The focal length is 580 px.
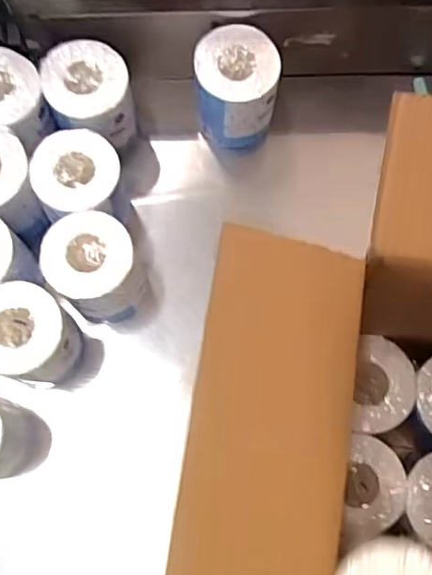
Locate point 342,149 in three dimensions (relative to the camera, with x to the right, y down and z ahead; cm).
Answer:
(20.1, -21.6, 94.3)

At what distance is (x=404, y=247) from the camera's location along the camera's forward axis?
382 mm

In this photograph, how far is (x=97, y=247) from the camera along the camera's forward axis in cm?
62.8

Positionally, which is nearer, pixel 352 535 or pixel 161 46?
pixel 352 535

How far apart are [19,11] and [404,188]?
522 millimetres

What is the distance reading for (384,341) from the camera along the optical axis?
57.9 centimetres

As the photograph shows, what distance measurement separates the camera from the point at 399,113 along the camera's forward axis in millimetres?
373

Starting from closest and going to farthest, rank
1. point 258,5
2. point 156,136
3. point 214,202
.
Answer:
point 258,5 → point 214,202 → point 156,136

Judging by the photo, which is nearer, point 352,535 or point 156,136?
point 352,535

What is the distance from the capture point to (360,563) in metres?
0.365

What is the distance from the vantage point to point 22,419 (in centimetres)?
65.0

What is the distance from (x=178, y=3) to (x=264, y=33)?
0.340 feet

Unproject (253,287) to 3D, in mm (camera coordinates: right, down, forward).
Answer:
(25, 1, 387)

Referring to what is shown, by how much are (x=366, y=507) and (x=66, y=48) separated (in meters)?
0.602

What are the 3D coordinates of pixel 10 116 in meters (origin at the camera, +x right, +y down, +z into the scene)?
(-0.228, -0.188, 0.670)

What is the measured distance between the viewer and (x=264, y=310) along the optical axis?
39.8cm

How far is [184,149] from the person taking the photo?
77.9cm

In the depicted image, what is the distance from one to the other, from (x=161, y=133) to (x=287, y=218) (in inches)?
9.34

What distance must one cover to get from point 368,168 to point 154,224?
0.320m

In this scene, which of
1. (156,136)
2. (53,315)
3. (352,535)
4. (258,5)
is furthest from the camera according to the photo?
(156,136)

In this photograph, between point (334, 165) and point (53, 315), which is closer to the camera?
point (53, 315)

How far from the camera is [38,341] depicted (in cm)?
59.8

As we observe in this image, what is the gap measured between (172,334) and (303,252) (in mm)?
398
